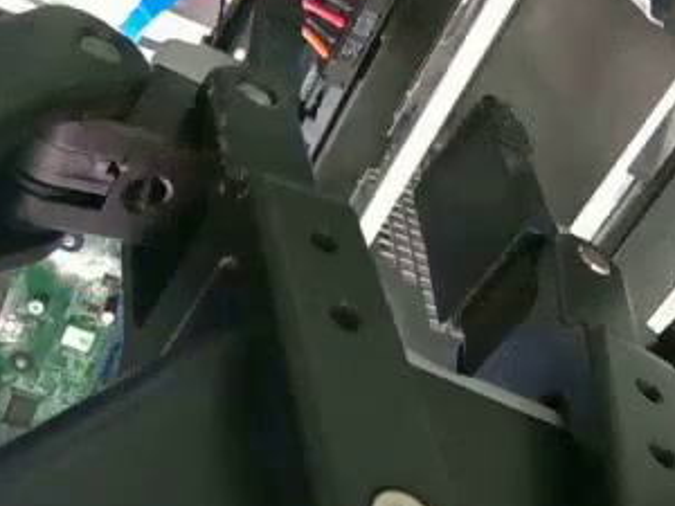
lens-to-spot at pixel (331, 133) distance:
20.2 cm
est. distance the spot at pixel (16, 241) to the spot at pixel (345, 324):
4.0 cm
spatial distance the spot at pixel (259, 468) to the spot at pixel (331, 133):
13.7 cm
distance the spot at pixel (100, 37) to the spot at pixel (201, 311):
3.7 cm
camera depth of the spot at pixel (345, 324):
8.3 cm
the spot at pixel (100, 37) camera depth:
10.8 cm
